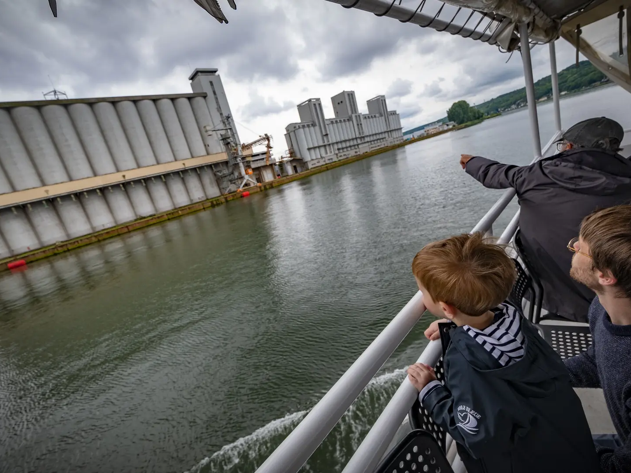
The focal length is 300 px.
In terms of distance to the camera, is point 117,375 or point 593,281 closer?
point 593,281

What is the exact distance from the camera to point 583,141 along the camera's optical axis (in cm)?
158

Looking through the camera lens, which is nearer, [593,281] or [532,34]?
[593,281]

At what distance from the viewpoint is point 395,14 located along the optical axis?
227 centimetres

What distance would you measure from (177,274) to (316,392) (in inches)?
245

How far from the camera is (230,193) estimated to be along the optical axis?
28.9 meters

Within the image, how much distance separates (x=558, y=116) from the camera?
470 cm

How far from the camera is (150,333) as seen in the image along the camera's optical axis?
4.91m

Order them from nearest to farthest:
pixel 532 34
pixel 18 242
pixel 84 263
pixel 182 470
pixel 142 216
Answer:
pixel 182 470, pixel 532 34, pixel 84 263, pixel 18 242, pixel 142 216

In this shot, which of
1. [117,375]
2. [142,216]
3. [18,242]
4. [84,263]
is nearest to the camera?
[117,375]

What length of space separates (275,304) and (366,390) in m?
2.38

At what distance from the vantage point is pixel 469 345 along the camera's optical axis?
0.81 m

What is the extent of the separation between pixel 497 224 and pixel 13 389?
847 centimetres

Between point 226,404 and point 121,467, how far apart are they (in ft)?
3.20

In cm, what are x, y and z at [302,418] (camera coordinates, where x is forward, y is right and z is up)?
(273, -12, -164)

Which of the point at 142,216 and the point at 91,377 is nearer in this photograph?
the point at 91,377

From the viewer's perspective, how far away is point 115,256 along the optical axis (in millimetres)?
12716

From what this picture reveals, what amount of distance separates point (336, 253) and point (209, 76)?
32320mm

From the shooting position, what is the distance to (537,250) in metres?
1.67

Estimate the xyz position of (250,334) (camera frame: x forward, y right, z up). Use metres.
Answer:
(4.19, -0.92, -1.37)

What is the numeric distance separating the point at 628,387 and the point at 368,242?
6.18m

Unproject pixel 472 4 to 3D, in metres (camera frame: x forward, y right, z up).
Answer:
(2.11, 1.06, 1.58)

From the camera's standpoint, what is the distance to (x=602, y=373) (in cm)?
87
